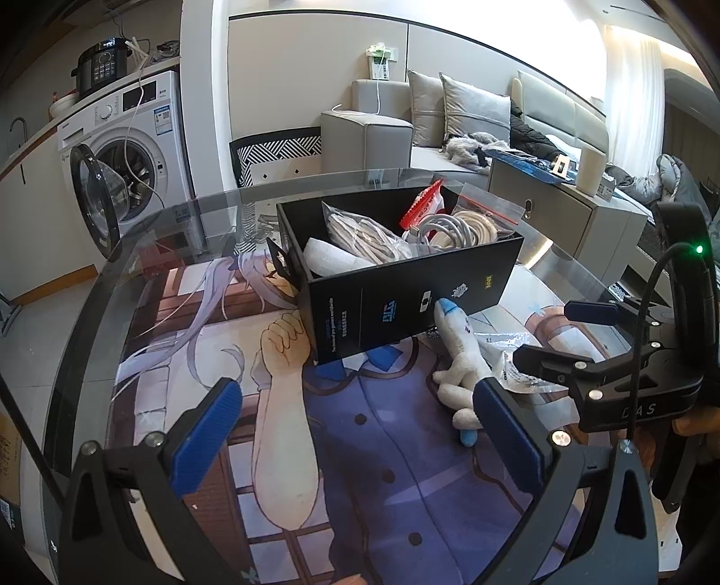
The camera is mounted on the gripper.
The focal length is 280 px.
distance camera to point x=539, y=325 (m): 0.221
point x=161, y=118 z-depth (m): 0.650
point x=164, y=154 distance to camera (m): 0.749
